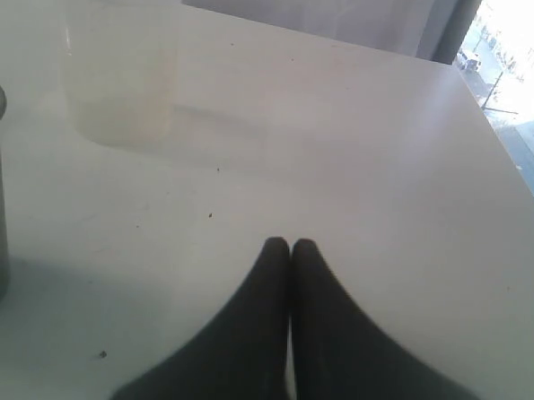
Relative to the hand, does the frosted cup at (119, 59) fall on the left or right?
left

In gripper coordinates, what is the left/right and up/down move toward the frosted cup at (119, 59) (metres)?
left by 0.122 metres, up by 0.032 metres

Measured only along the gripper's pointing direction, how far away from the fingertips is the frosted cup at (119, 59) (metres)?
0.237 metres

